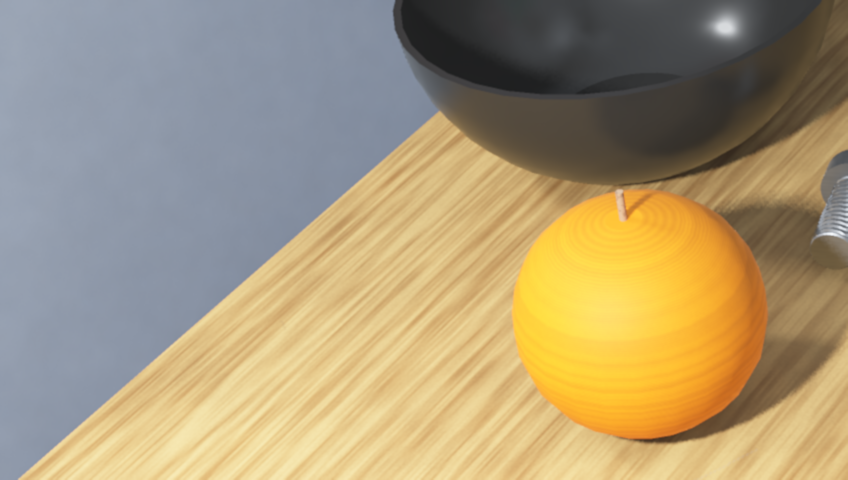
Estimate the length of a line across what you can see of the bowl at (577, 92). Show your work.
True span ~ 13.1 cm
Opposite edges: (425, 92), (794, 92)
Span in pixels = 794 - 425 = 369 px
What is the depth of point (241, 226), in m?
1.345
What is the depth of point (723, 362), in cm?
67.3
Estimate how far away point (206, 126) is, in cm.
129.9
